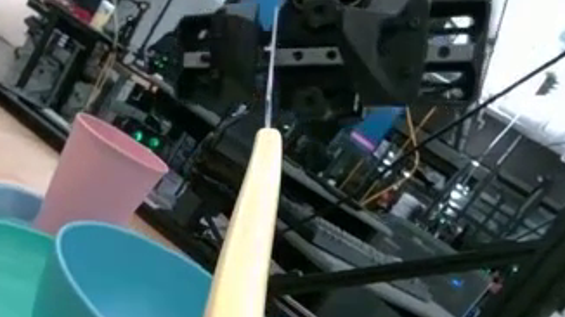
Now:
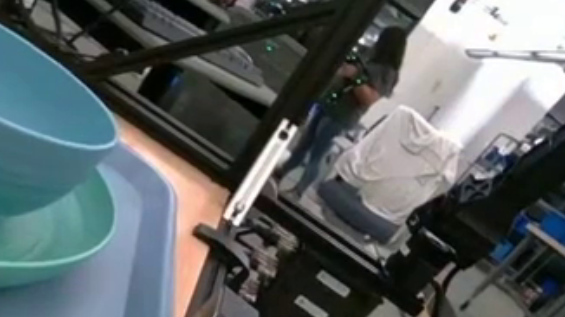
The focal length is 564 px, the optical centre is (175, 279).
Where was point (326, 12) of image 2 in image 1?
[524, 251]
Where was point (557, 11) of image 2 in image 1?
out of view
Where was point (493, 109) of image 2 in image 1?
out of view
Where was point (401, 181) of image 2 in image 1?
out of view
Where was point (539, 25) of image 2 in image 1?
out of view
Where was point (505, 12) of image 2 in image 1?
out of view
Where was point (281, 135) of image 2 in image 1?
out of view
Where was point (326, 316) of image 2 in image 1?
out of view
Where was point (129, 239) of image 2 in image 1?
out of view
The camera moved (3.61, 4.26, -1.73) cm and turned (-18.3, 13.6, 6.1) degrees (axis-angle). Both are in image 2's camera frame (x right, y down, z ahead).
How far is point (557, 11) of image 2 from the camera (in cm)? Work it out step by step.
Match in image 1: out of view, so can't triangulate
Estimated depth: about 424.4 cm
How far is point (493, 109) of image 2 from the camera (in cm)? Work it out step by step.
Match in image 1: out of view, so can't triangulate
Estimated depth: about 475.5 cm
